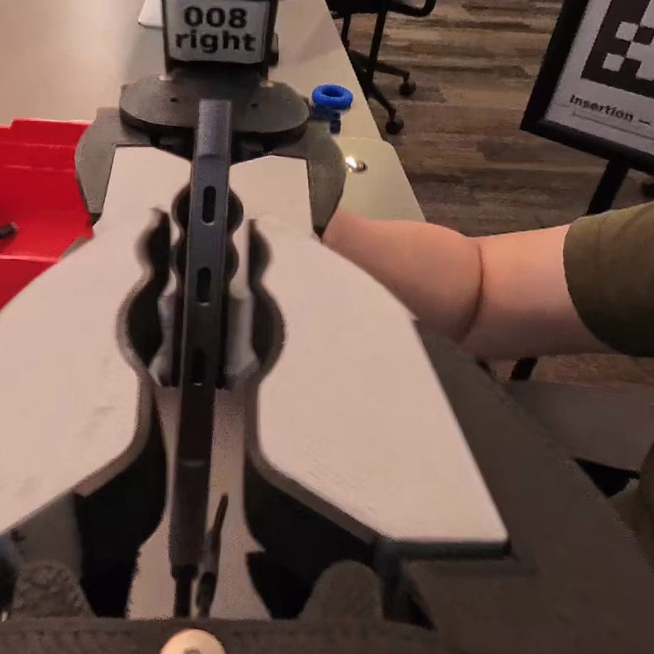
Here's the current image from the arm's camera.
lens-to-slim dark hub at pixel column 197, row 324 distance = 5 inches
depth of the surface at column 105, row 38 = 39 inches
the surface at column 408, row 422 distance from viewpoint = 3 inches
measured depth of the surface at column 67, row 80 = 33 inches
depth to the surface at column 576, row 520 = 3 inches
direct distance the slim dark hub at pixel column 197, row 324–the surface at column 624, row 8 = 31 inches
